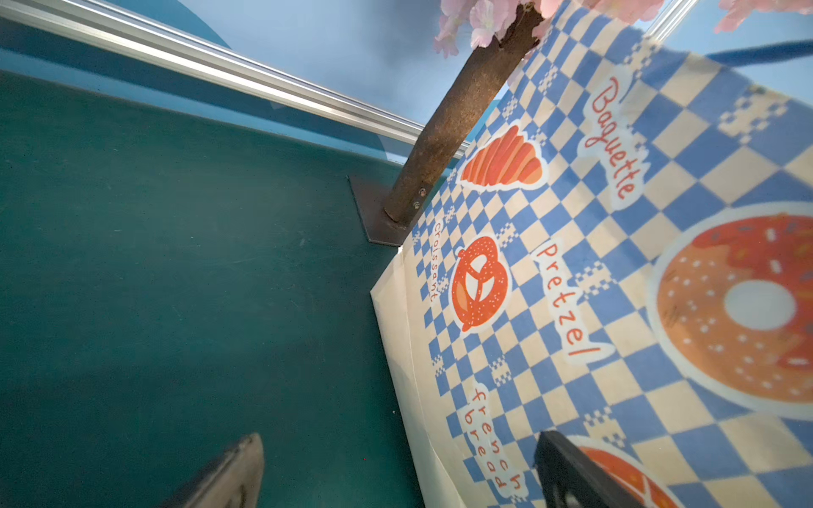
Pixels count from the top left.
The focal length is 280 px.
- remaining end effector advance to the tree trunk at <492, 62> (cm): 30.5
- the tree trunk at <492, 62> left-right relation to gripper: right
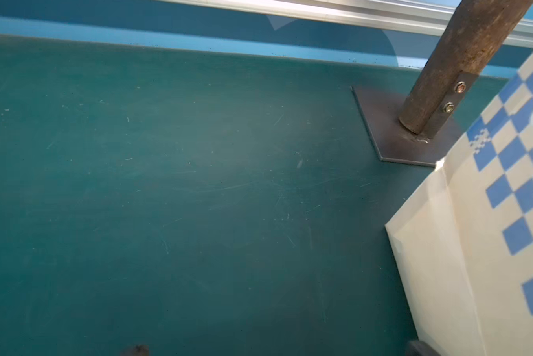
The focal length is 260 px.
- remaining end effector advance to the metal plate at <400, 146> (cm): 22.3
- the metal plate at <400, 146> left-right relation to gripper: right
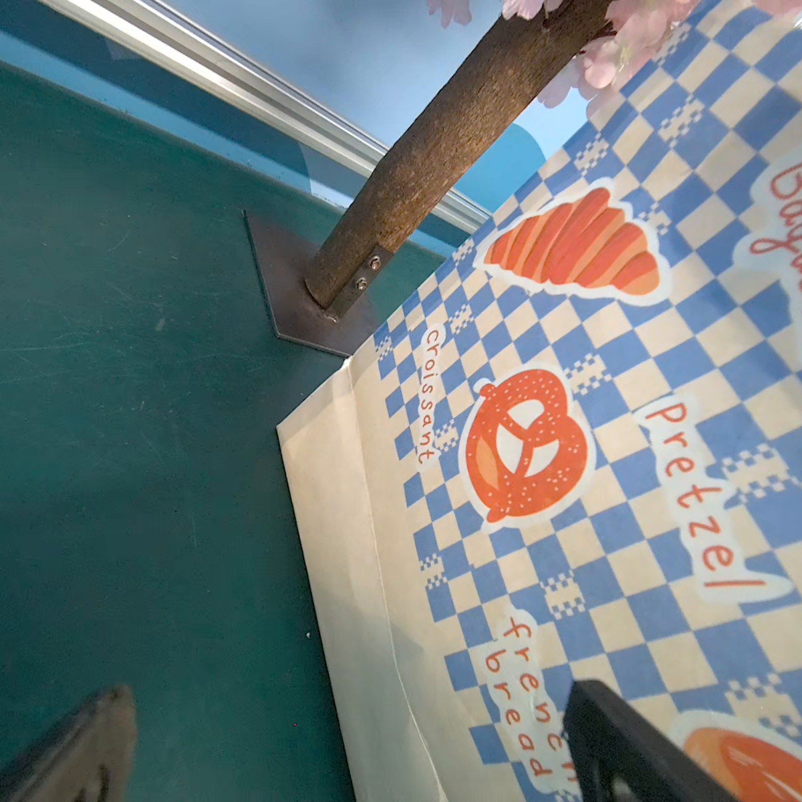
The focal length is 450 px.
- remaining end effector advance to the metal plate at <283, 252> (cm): 36.6
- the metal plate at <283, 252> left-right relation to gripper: left
